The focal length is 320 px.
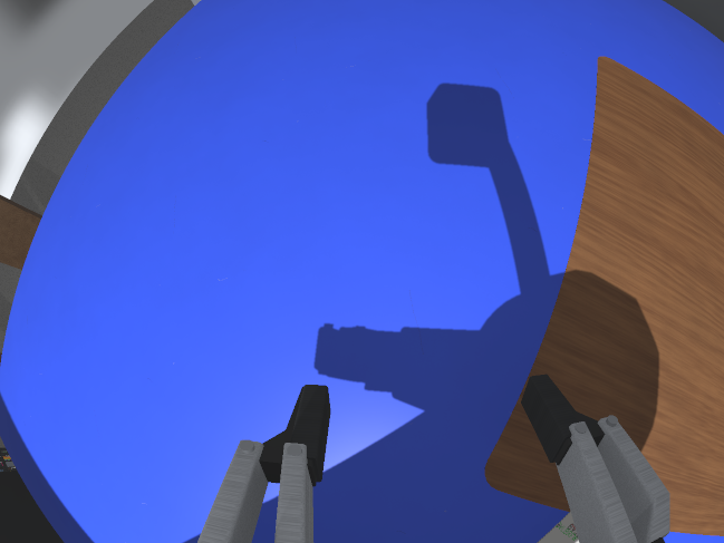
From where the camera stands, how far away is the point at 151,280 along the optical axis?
18.4 cm

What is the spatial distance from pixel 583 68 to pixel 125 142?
0.400 metres

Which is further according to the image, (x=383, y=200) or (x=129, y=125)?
(x=129, y=125)

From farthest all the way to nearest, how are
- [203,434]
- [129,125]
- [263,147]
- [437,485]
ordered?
[129,125] → [263,147] → [203,434] → [437,485]

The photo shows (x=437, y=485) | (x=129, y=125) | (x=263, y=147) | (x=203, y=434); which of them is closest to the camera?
(x=437, y=485)

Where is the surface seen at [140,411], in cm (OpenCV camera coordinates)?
(-14.5, 9.0, 16.2)

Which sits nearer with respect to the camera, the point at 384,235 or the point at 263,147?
the point at 384,235

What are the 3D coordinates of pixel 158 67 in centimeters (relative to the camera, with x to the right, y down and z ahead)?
(-22.4, -22.5, 25.8)

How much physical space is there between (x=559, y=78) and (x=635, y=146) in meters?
0.073

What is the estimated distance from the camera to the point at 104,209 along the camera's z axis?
0.697 ft

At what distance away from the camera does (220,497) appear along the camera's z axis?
6.6 cm

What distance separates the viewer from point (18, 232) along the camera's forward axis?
135.2 centimetres

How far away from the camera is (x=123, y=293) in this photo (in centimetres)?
18.6

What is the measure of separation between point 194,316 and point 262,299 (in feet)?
0.153

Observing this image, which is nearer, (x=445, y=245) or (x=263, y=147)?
(x=445, y=245)

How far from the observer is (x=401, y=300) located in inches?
6.12

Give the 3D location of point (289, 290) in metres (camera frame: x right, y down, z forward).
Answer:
(-0.038, 0.010, 0.166)

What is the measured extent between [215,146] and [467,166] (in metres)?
0.169

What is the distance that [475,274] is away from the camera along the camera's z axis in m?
0.153

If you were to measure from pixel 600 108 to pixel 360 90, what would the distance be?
17.2cm

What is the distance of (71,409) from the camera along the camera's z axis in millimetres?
172

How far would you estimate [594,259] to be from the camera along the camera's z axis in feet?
0.471

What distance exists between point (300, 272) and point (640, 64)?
0.341 meters
